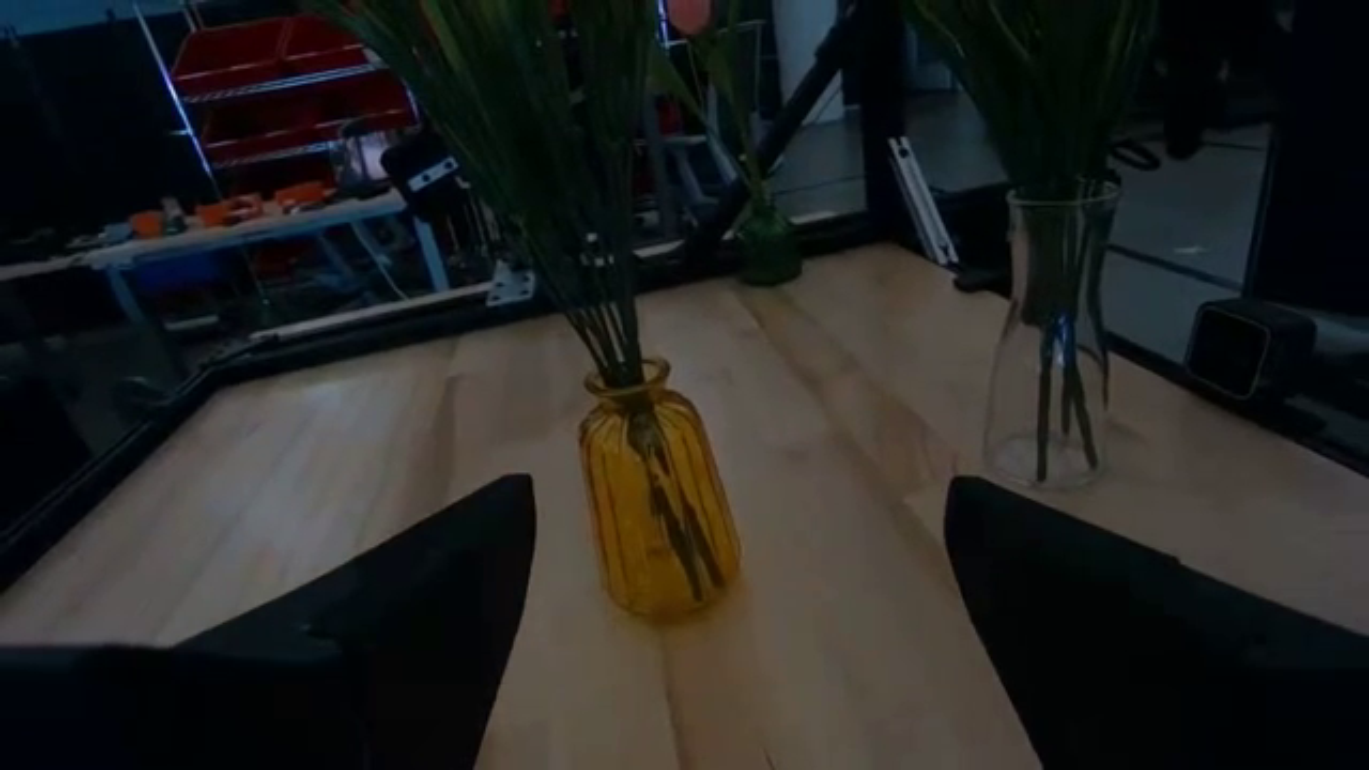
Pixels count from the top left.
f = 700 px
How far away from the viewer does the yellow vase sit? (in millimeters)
306
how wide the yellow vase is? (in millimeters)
60
